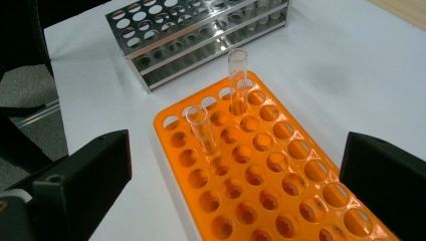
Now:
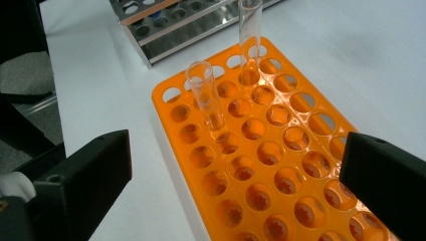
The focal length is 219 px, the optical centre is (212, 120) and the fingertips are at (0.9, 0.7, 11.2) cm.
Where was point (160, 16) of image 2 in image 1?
[159, 48]
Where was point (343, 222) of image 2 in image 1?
[314, 232]
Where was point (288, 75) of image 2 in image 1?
[271, 106]
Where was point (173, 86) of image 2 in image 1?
[172, 115]
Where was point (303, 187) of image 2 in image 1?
[283, 204]
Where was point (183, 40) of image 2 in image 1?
[180, 68]
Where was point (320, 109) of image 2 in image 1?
[297, 137]
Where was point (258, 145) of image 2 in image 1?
[246, 168]
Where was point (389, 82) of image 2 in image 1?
[358, 109]
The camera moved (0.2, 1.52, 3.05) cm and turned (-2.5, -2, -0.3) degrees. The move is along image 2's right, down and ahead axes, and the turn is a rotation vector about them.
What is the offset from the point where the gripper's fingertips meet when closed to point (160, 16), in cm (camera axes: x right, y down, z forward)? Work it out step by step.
Same point in image 1: (159, 48)
Lens distortion: small
Without the rotation = (159, 48) rotated by (2.5, 2, 0.3) degrees = (167, 38)
Shift in y = 38 - 16 = 22 px
Pixels from centre = 38 - 120 = -82 px
Depth = (focal length * move down - pixels from centre * move ahead) / shift = (219 * 1.52 - (-82) * 3.05) / 22 = (332.88 - (-250.1)) / 22 = 582.98 / 22 = 26.5 cm
Right of the camera ~ -6.4 cm
Down from the camera ~ -12.7 cm
From the fingertips = (right, down, depth) - fingertips = (-6.4, -12.7, 26.5) - (0.9, 0.7, 11.2) = (-7.3, -13.4, 15.3) cm
Would closing now pinch that exact spot? no
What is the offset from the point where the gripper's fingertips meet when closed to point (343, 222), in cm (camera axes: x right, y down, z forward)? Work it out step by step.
Same point in image 1: (314, 232)
Lens distortion: small
Without the rotation = (314, 232) rotated by (2.5, 2, 0.3) degrees = (321, 223)
Shift in x = 321 - 343 = -22 px
Pixels from centre = 321 - 212 = 109 px
Depth = (focal length * move right - pixels from centre * move ahead) / shift = (219 * 0.2 - 109 * 3.05) / (-22) = (43.8 - 332.45) / (-22) = -288.65 / (-22) = 13.1 cm
Right of the camera = (x - centre x) * depth / focal length = (343 - 212) * 13.1 / 219 = 7.8 cm
Down from the camera = (y - centre y) * depth / focal length = (222 - 120) * 13.1 / 219 = 6.1 cm
From the fingertips = (right, down, depth) - fingertips = (7.8, 6.1, 13.1) - (0.9, 0.7, 11.2) = (6.9, 5.4, 1.9) cm
Would closing now pinch that exact spot? no
